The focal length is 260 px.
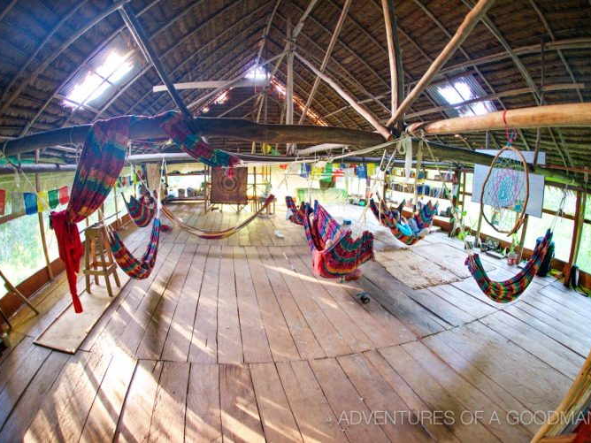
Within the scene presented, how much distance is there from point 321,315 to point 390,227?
209cm

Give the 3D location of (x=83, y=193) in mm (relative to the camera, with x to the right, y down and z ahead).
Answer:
(-1245, -166, 1507)

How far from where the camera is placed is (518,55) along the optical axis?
2836 mm

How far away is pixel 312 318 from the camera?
2706mm

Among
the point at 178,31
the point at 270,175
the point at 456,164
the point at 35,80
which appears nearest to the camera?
the point at 35,80

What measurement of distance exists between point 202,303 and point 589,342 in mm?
3887

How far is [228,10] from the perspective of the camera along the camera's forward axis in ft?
10.8

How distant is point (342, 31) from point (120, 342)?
4831 millimetres

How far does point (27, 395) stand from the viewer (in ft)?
5.73

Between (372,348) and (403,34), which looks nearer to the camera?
(372,348)

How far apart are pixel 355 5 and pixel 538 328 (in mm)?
4312

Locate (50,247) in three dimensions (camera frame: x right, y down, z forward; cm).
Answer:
(-343, 36, 359)

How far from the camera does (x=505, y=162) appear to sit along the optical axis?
2682 millimetres

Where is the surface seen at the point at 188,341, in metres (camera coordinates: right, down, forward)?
(-0.95, 1.07, 2.30)

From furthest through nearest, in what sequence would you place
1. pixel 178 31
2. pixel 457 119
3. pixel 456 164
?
pixel 456 164, pixel 178 31, pixel 457 119

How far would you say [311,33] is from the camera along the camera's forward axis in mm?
4415

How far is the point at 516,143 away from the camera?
4481 mm

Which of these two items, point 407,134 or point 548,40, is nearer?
point 407,134

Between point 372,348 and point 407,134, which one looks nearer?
point 407,134

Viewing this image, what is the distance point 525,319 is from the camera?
2.85 m

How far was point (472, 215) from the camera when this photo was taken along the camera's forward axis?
6.31m

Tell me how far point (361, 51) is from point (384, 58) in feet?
1.27

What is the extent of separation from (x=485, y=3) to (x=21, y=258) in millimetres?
4746
